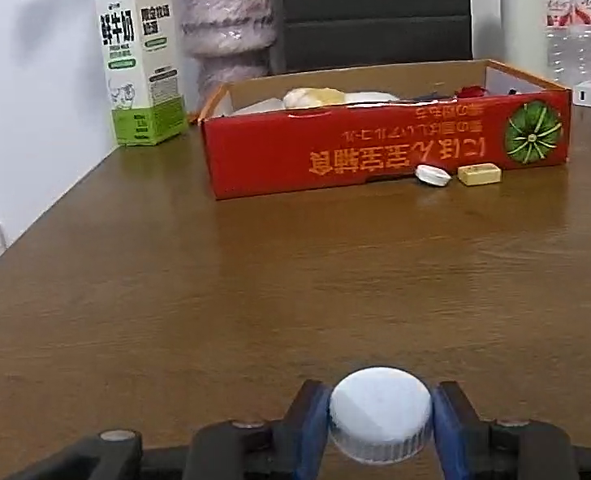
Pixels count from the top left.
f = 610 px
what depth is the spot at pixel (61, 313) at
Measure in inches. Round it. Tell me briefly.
The spot at pixel (61, 313) sits 14 inches from the camera.
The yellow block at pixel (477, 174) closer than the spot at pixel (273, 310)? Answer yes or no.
No
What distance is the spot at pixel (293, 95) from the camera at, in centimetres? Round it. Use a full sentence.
The z-distance from the camera to the spot at pixel (293, 95) is 65 centimetres.
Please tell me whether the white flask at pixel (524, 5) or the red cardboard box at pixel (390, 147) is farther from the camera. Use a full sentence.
Between the white flask at pixel (524, 5) and the red cardboard box at pixel (390, 147), the one lying at greater depth is the white flask.
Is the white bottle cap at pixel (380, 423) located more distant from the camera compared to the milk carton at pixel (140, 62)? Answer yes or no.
No
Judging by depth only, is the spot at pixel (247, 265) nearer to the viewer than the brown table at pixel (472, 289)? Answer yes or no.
No
